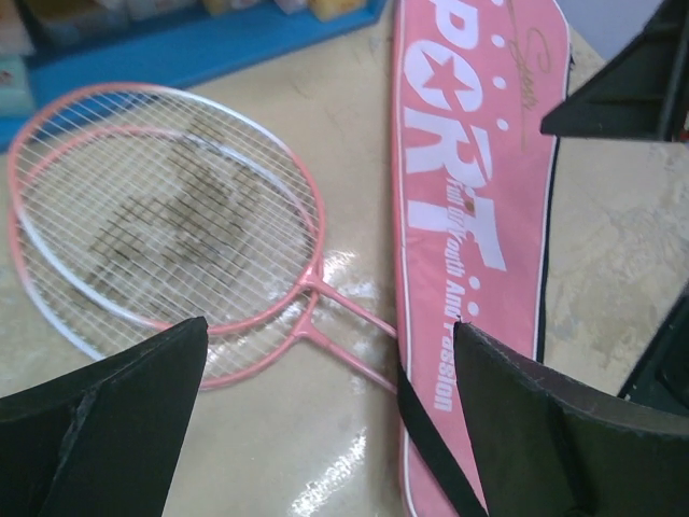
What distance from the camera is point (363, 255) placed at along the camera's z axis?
38.3 centimetres

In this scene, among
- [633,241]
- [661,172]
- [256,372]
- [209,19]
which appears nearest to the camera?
[256,372]

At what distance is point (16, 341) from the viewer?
28.3 centimetres

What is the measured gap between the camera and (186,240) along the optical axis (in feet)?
1.075

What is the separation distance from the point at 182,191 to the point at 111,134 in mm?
79

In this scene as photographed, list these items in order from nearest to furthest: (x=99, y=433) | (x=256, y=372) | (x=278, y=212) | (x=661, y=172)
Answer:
(x=99, y=433)
(x=256, y=372)
(x=278, y=212)
(x=661, y=172)

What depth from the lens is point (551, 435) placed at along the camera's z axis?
0.079 m

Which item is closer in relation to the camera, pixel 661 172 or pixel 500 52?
pixel 500 52

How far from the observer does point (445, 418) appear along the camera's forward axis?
1.015 ft

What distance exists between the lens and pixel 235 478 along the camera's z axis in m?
0.294

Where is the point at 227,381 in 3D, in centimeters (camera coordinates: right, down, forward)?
(-9.0, 8.7, 30.5)

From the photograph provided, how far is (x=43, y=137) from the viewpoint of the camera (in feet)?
1.078

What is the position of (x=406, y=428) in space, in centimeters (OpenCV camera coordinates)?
(3.9, 11.8, 29.8)

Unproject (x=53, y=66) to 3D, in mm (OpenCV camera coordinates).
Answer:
(-248, -162, 345)

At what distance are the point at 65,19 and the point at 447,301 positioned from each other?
38.6cm

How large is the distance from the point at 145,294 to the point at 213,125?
0.522 ft

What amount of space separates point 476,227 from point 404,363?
161 mm

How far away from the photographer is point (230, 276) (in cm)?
33.4

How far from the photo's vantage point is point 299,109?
16.49 inches

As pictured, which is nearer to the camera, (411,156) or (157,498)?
(157,498)

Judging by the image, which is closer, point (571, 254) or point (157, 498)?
point (157, 498)

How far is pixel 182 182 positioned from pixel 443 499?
30.7 cm

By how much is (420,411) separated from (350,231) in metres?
0.170
